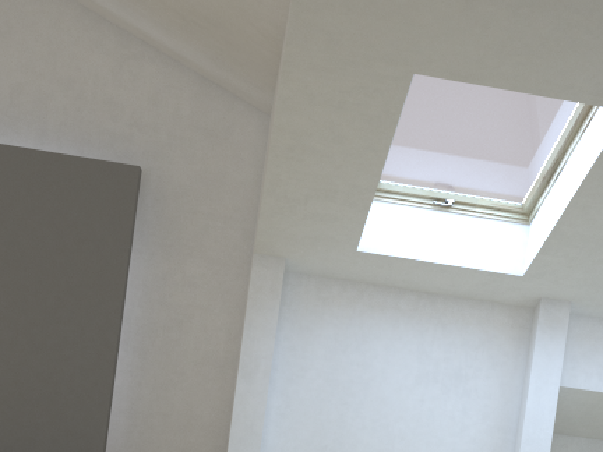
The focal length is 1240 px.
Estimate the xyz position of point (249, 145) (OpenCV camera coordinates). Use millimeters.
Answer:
(-356, -543, 8921)

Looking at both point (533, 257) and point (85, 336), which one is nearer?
point (533, 257)

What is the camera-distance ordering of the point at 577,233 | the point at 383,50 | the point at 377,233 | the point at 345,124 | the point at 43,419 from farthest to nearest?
the point at 43,419
the point at 377,233
the point at 577,233
the point at 345,124
the point at 383,50

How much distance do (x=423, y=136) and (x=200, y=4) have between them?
1419 millimetres

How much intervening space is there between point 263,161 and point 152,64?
38.7 inches

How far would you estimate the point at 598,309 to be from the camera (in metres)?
7.96

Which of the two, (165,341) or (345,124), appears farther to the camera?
(165,341)

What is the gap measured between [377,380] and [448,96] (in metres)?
2.04

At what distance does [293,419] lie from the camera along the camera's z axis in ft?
25.9

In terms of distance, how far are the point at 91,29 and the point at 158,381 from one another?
2.43 meters

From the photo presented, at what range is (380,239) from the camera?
25.1 feet

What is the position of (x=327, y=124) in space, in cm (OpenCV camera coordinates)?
(14, -50, 648)

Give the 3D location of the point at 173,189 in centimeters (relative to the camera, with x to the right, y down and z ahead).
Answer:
(-88, -24, 885)

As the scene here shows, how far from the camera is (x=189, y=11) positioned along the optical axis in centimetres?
749

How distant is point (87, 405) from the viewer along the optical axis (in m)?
8.34

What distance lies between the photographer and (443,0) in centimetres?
553

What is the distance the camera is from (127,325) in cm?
873

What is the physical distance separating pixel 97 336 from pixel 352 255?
6.22ft

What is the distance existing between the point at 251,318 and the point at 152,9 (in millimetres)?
1948

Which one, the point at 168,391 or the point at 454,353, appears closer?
the point at 454,353

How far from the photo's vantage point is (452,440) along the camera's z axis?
7.93 metres

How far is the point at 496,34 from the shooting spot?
5677 mm

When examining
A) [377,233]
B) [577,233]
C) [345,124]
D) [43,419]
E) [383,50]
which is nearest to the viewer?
[383,50]
